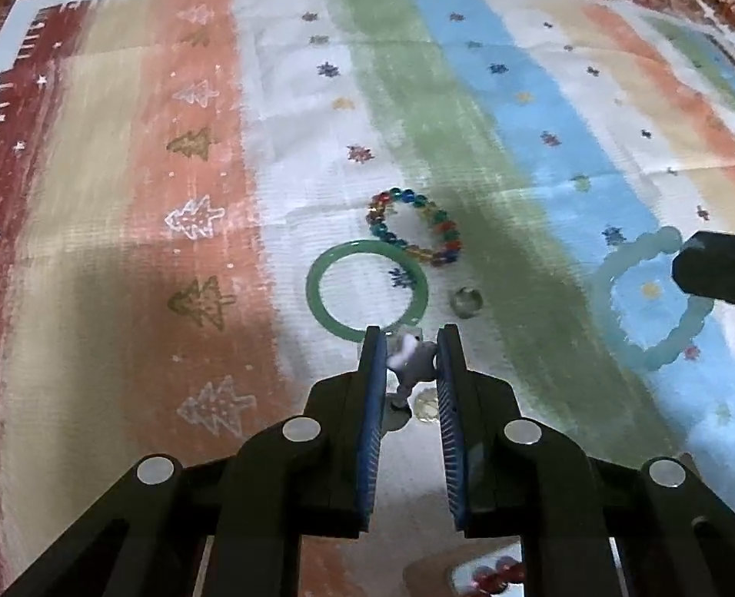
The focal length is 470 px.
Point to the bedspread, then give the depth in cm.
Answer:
(118, 182), 31.2 cm

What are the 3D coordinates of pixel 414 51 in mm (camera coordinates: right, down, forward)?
(47, -263, 454)

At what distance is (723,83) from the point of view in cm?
60.2

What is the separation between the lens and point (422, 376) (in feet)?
0.404

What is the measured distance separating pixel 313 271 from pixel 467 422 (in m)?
0.223

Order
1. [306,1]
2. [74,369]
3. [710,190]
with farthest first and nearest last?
1. [306,1]
2. [710,190]
3. [74,369]

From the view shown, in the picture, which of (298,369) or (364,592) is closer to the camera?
(364,592)

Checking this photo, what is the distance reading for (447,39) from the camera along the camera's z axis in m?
0.478

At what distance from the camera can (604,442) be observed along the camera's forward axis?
0.872 ft

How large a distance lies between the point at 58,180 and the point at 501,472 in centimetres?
36.7

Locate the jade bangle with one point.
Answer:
(366, 287)

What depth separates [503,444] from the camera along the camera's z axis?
0.080 meters

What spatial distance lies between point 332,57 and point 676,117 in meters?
0.445

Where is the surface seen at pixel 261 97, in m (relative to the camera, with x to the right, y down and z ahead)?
(-0.096, -0.171, 0.378)

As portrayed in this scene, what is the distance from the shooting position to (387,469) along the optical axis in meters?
0.242

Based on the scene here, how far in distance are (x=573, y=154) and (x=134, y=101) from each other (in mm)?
411

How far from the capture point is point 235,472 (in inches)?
2.77

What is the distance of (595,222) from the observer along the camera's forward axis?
0.362 metres

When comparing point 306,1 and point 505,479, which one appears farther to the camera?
point 306,1
